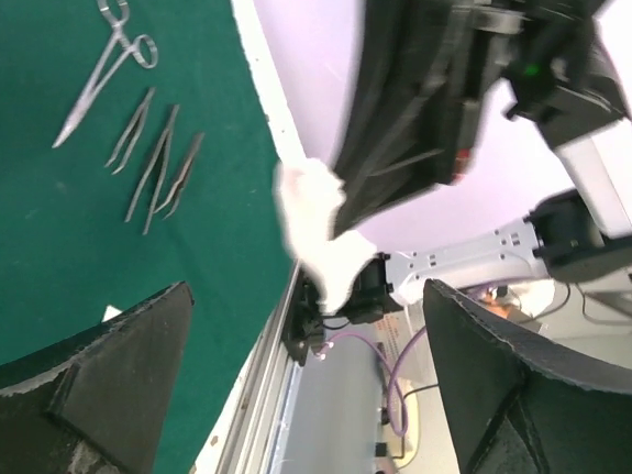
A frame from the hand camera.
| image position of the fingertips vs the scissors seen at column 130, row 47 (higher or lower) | Lower |
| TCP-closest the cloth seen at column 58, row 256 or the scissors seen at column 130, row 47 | The cloth |
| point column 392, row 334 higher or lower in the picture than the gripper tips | Lower |
